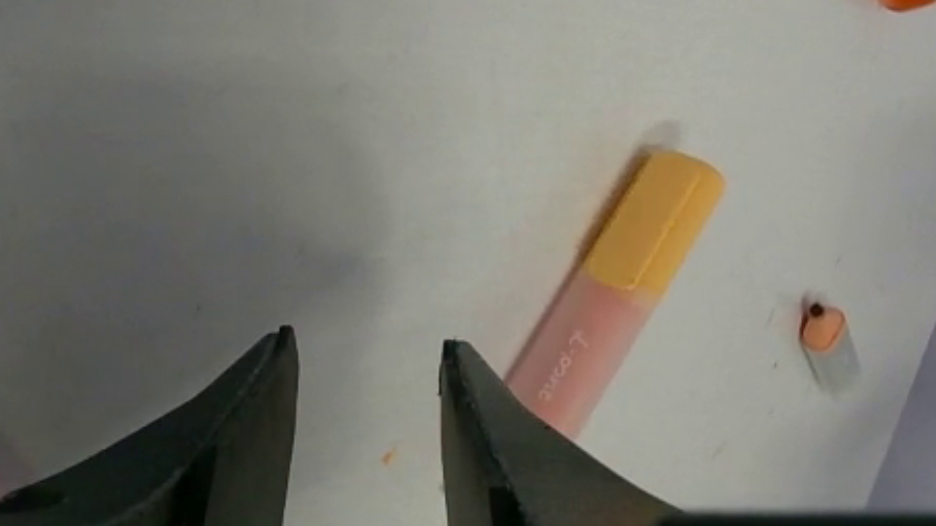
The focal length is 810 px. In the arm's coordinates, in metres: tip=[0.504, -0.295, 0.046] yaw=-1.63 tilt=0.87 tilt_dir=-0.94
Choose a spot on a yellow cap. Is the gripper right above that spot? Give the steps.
Yellow cap: pixel (645, 241)
Where the gripper would land: (291, 310)
Offset right in the picture ≈ 0.106 m
Offset up in the picture ≈ -0.006 m, ignoring height (the point only appears above the landing spot because of the viewpoint)
Picture right, in the arm's axes = (cos(yaw), sin(yaw)) = (cos(-1.63), sin(-1.63)) = (-0.059, -0.998)
Picture up, in the arm's axes = (-sin(yaw), cos(yaw)) = (0.998, -0.059)
Move = offset right × picture right + offset up × picture up = 0.106 × (-0.059, -0.998) + (-0.006) × (0.998, -0.059) = (-0.012, -0.105) m
Goal = tip + move = (0.504, -0.295) + (-0.012, -0.105) = (0.492, -0.400) m
Distance to move = √((-0.012)² + (-0.105)²) = 0.106 m
Lined up (within 0.02 m)? 0.106 ≥ 0.02, so no
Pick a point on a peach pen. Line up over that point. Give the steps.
Peach pen: pixel (576, 351)
Where the gripper would land: (291, 310)
Offset right in the picture ≈ 0.086 m
Offset up in the picture ≈ -0.036 m
Picture right, in the arm's axes = (cos(yaw), sin(yaw)) = (cos(-1.63), sin(-1.63)) = (-0.059, -0.998)
Picture up, in the arm's axes = (-sin(yaw), cos(yaw)) = (0.998, -0.059)
Move = offset right × picture right + offset up × picture up = 0.086 × (-0.059, -0.998) + (-0.036) × (0.998, -0.059) = (-0.041, -0.084) m
Goal = tip + move = (0.504, -0.295) + (-0.041, -0.084) = (0.463, -0.379) m
Distance to move = √((-0.041)² + (-0.084)²) = 0.093 m
Lined up before moving (within 0.02 m)? 0.093 ≥ 0.02, so no
